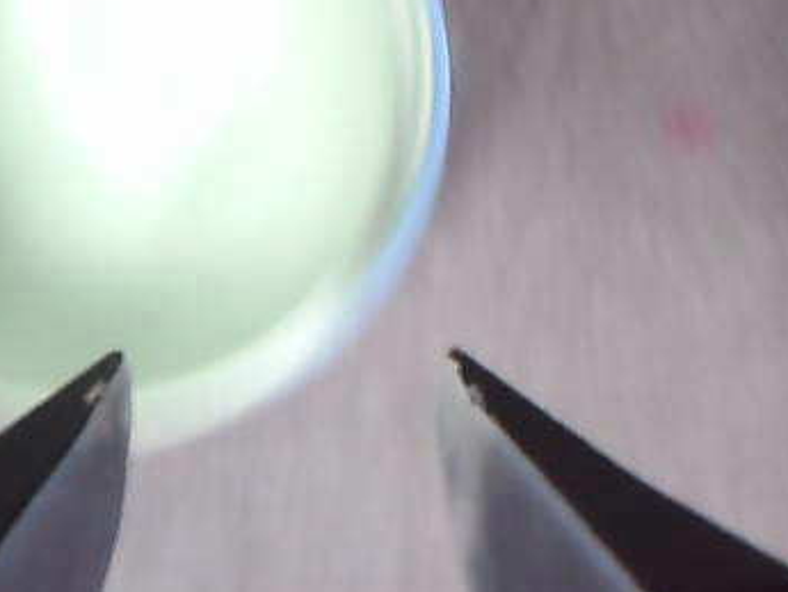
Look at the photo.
Q1. how far do the fingers have to go forward to get to the top bowl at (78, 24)
Answer in cm.
A1. about 13.5 cm

Q2. Move the jaws to point at the top bowl: how far each way? Answer in cm.
A2. left: 5.1 cm, up: 1.7 cm

